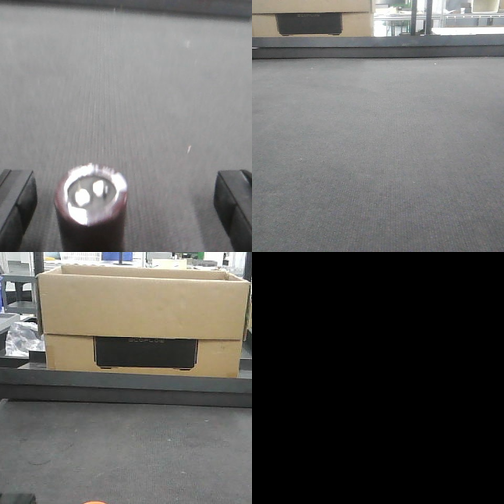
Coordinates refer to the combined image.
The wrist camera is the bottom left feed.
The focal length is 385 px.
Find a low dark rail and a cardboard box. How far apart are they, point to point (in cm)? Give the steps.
Low dark rail: at (191, 388), depth: about 89.2 cm
Cardboard box: at (142, 313), depth: about 84.5 cm
Gap in the image plane: about 19.7 cm
Depth gap = 89.2 - 84.5 = 4.7 cm
Total distance = sqrt(gap in the image plane^2 + depth gap^2) = sqrt(19.7^2 + 4.7^2) = 20.3 cm
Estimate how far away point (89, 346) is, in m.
0.872
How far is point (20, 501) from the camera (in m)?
0.100
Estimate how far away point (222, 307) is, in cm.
85.7
